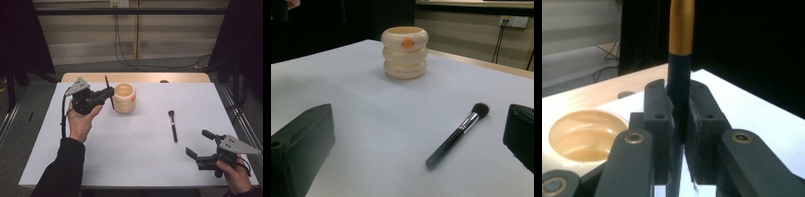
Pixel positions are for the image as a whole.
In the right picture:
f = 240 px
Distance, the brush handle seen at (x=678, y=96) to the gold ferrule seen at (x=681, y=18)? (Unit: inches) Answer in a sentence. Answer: distance from the brush handle seen at (x=678, y=96) to the gold ferrule seen at (x=681, y=18) is roughly 1.1 in
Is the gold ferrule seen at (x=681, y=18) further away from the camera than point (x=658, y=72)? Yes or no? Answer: no
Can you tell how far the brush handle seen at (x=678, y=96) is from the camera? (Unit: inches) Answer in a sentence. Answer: Measured from the camera, the brush handle seen at (x=678, y=96) is 3.7 in away.
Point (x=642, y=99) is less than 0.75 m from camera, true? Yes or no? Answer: yes
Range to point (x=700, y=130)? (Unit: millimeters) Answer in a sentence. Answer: From the lens, point (x=700, y=130) is about 80 mm away.
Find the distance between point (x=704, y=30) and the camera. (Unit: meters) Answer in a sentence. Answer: The distance from the camera to point (x=704, y=30) is 1.382 m.
